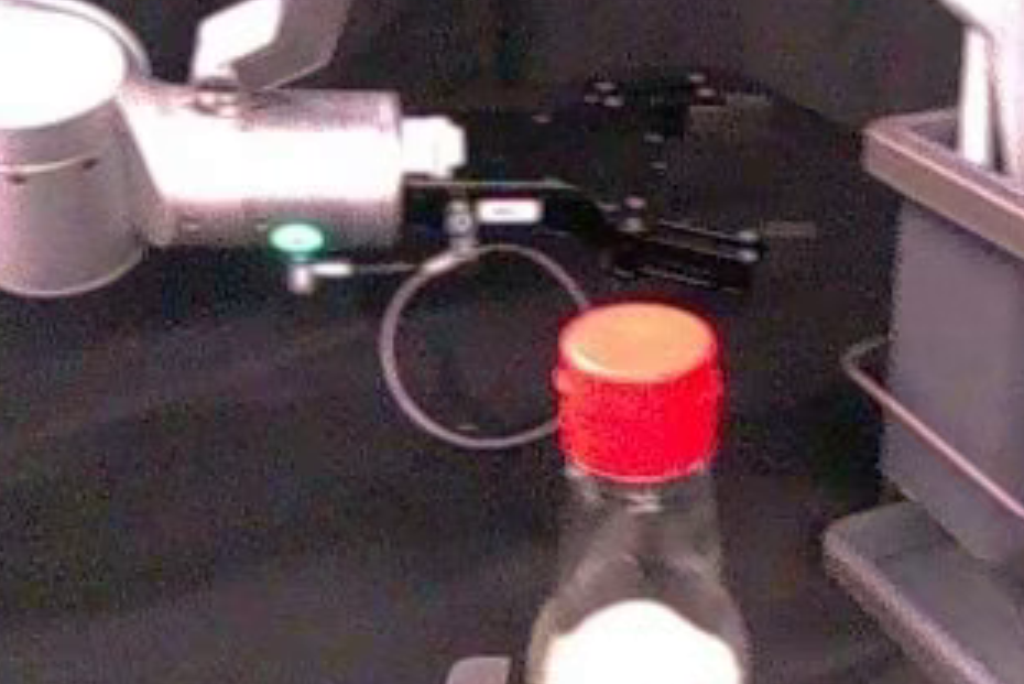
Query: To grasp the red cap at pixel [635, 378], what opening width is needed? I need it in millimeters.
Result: Probably around 29mm.
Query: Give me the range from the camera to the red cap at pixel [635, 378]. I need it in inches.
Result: Estimated at 9.2in.
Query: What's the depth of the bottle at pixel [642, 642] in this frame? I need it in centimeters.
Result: Approximately 24.6cm.
